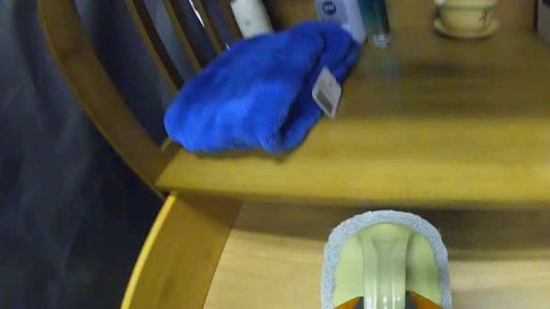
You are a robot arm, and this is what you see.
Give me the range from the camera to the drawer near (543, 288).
about 15.7 cm

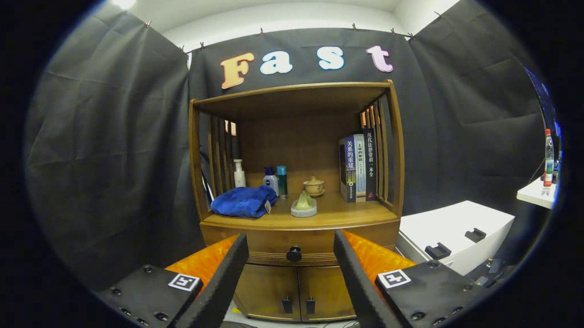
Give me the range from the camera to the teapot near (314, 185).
about 72.3 cm

